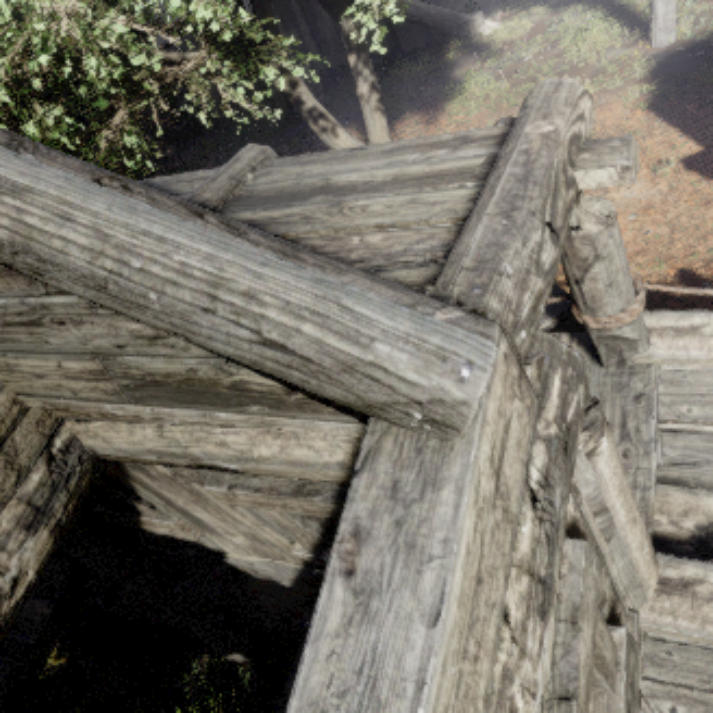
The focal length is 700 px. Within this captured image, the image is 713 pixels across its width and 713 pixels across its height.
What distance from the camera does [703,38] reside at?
13329mm

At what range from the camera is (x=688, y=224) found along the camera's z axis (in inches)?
404

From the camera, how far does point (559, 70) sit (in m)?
14.7

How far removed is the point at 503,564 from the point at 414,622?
1.52 ft

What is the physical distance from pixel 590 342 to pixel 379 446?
4465 millimetres

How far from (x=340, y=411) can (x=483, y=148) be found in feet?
6.92

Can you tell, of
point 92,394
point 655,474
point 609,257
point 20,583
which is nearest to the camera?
point 92,394

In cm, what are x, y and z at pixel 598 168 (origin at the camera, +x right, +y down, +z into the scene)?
(117, -93, 348)

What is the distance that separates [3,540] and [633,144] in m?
3.76

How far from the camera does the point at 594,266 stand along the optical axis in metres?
4.87

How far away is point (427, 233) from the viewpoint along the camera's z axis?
3.43m

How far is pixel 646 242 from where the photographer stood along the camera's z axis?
406 inches

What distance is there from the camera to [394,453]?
7.52 ft

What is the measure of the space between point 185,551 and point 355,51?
8220mm

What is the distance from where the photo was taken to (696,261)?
967cm

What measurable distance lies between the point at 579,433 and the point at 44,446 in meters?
2.64

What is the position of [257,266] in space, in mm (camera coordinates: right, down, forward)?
(-313, -286, 2133)

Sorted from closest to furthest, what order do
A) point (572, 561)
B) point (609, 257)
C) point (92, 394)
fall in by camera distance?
point (572, 561) < point (92, 394) < point (609, 257)

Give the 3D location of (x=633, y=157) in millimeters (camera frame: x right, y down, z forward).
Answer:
(1366, -1003, 3557)

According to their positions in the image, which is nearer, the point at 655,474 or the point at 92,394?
the point at 92,394

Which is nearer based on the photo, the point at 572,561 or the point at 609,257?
the point at 572,561

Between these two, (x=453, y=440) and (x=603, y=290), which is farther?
(x=603, y=290)
